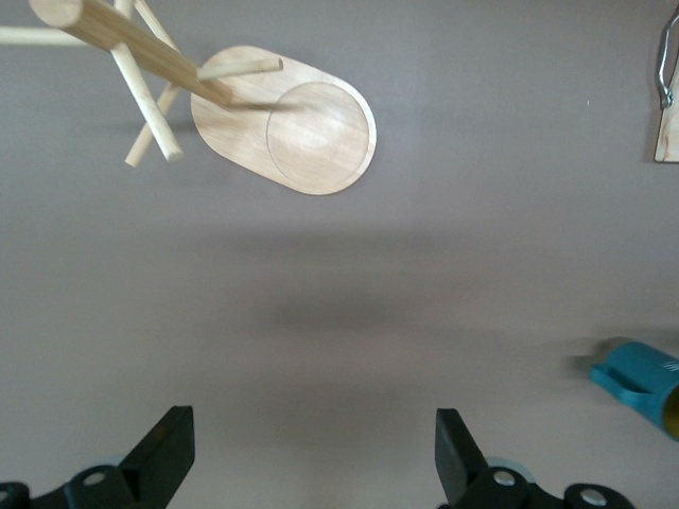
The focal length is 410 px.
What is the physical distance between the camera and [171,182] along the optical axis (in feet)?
1.616

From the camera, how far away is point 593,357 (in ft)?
1.803

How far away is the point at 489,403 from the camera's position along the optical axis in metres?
0.564

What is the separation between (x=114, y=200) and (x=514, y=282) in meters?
0.508

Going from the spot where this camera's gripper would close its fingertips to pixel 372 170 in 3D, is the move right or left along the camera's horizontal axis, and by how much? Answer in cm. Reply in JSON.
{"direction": "right", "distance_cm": 4.6}

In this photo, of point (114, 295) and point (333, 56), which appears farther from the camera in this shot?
point (114, 295)

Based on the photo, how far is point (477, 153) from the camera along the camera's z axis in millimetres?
487

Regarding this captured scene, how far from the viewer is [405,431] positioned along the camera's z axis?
1.880ft

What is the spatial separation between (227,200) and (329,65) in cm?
19.7

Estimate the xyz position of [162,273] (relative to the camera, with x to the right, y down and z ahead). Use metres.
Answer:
(-0.227, 0.018, 0.518)

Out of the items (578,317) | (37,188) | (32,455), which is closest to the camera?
(37,188)

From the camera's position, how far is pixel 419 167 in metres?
0.490

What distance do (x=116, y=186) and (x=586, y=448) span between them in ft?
2.371

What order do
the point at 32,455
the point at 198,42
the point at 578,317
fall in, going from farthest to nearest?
the point at 32,455 > the point at 578,317 > the point at 198,42

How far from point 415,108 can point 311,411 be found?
41.5 centimetres

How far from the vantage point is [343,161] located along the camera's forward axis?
482mm

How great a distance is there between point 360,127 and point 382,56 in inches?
3.24

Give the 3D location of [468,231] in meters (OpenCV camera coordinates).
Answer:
(0.155, -0.034, 0.508)

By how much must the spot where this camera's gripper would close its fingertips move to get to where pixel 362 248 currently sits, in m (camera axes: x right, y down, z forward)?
(0.035, -0.075, 0.348)

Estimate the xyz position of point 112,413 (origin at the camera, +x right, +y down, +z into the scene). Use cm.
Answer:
(-31.7, 21.3, 56.3)

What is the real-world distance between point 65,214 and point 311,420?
412 millimetres

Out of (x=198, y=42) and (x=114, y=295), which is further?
(x=114, y=295)

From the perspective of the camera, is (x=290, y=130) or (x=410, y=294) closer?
(x=290, y=130)

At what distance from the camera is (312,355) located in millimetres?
545

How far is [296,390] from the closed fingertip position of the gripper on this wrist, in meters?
0.413

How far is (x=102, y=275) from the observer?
1.699 feet

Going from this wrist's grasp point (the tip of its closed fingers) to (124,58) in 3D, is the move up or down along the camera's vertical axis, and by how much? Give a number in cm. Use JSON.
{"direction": "up", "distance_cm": 17.6}
